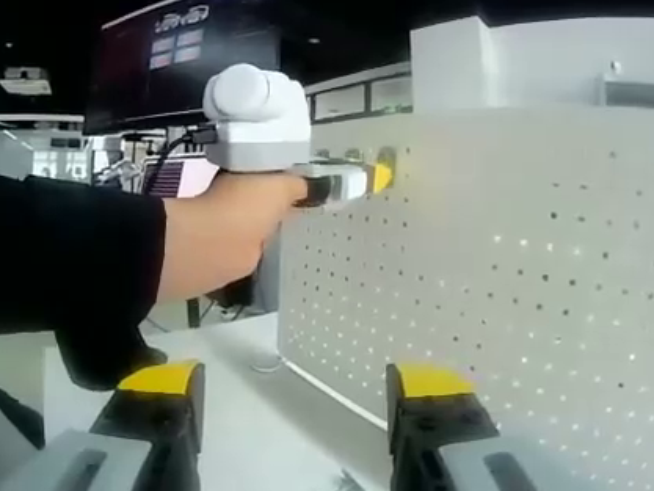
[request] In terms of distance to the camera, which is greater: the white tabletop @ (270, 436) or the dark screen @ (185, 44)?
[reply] It's the dark screen.
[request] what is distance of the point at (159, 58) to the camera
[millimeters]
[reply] Maybe 622 mm.
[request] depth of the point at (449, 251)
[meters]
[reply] It's about 0.305 m away.
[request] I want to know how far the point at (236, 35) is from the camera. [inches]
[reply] Roughly 22.6 in from the viewpoint.
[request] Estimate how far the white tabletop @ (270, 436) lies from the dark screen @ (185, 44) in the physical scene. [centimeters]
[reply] Approximately 77.3 cm.
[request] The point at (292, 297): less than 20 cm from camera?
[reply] No.
